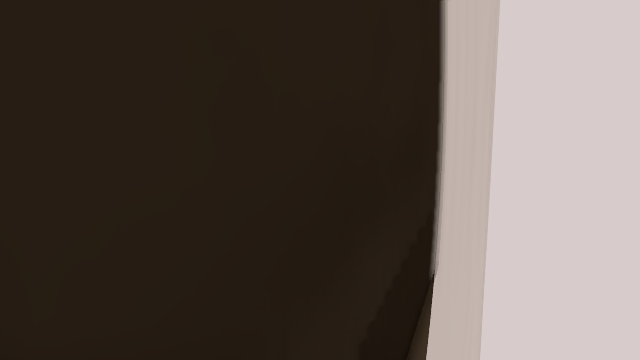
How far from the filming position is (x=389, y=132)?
1.587 feet

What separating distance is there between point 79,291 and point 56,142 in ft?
0.18

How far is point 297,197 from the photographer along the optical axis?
0.26 m

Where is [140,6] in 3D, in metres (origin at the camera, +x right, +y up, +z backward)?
(-0.074, 0.072, -0.140)

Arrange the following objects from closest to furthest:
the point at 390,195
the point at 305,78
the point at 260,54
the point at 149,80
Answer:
the point at 149,80
the point at 260,54
the point at 305,78
the point at 390,195

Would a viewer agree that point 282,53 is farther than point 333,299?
No

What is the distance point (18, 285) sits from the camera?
0.354 ft

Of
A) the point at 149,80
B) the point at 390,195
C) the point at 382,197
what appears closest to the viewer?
the point at 149,80

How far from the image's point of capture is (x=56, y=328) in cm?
11.8

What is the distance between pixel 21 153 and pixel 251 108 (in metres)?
0.12

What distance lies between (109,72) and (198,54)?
48 millimetres

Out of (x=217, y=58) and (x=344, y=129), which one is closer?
(x=217, y=58)

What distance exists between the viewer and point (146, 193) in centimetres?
14.7

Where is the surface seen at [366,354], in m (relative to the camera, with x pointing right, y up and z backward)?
(0.060, -0.225, -0.438)

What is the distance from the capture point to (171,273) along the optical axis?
0.16 meters

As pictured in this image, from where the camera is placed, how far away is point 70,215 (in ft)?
0.40

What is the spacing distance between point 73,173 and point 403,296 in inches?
23.38

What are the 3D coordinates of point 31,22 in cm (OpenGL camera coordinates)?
(-9.2, 5.0, -10.8)

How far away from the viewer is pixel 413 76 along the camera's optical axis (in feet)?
1.99

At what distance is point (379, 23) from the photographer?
0.42 metres

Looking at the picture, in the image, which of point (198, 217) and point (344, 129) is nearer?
point (198, 217)

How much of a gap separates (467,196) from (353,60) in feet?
1.09

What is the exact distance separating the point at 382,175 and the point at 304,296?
0.23 meters
